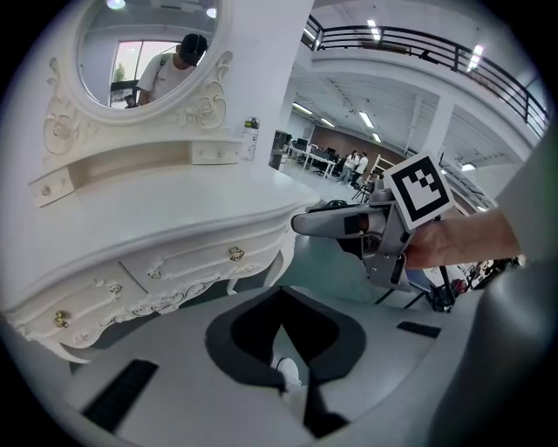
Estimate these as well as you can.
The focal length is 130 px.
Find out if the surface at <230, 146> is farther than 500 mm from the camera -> No
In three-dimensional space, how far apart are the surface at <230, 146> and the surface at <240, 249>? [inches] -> Estimated: 13.6 in.
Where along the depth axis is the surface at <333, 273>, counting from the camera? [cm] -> That's 113.8 cm.
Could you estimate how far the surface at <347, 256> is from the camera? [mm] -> It's roughly 1357 mm from the lens.
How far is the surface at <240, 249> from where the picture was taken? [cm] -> It's 27.8 cm away.
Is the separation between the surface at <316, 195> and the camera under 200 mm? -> No
